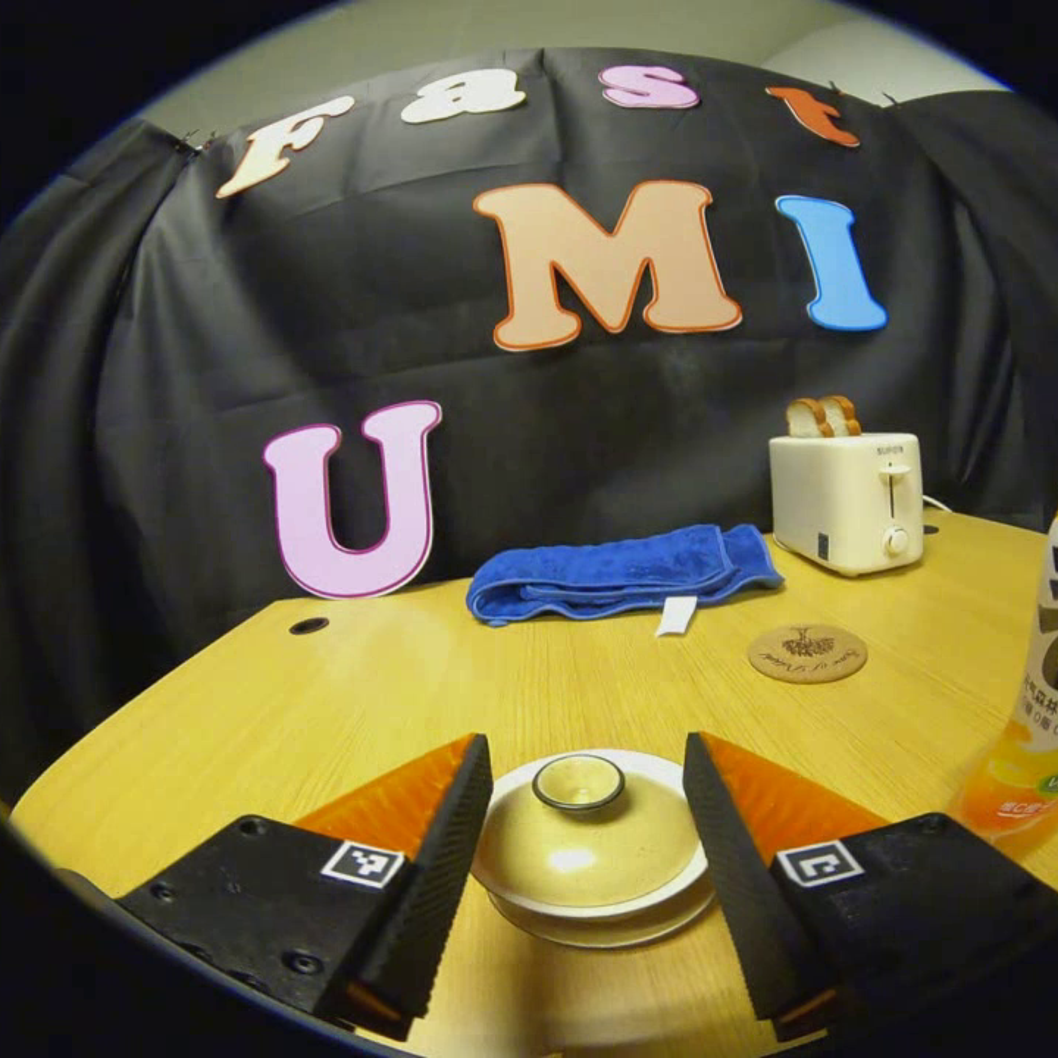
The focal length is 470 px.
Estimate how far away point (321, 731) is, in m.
0.270
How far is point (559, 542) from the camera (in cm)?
62.3
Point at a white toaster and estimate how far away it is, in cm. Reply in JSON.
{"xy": [845, 500], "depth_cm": 41.7}
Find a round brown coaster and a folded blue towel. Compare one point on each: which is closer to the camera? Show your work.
Round brown coaster: pixel (807, 654), depth ≈ 31.7 cm
Folded blue towel: pixel (619, 572), depth ≈ 49.4 cm
Compare the depths: 31.7 < 49.4
Closer to the camera: round brown coaster
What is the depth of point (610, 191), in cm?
47.2
